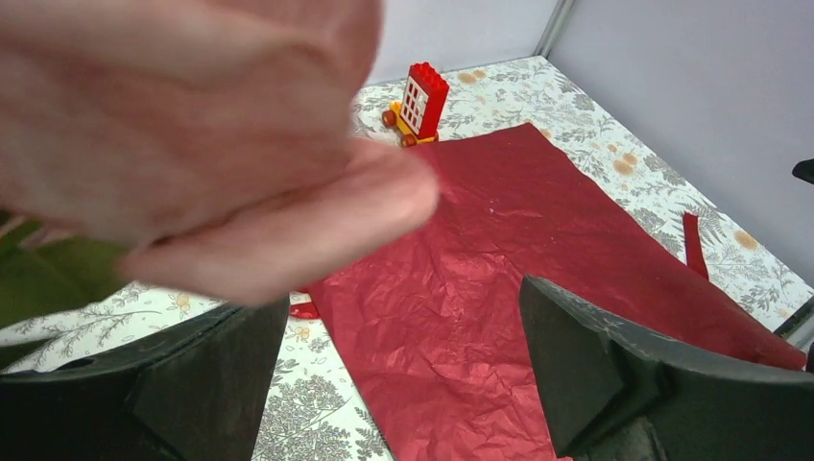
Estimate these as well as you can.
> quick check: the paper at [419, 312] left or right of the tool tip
right
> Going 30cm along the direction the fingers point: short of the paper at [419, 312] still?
no
